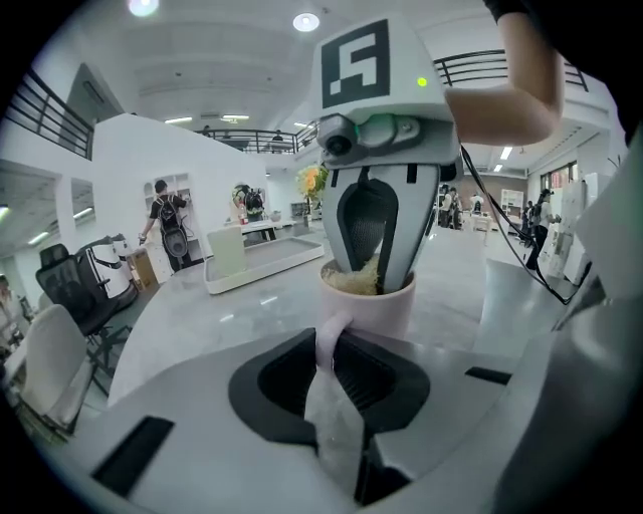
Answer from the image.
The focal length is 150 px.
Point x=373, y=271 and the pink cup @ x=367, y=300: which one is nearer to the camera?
The pink cup @ x=367, y=300 is closer to the camera.
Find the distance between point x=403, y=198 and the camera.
Estimated at 10.4 cm.
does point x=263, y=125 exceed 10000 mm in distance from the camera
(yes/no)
No
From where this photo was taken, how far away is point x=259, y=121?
Depth: 393.9 cm.
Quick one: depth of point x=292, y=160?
It's about 474.7 cm away.
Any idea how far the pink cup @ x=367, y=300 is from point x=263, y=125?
Around 637.8 cm, point to point.
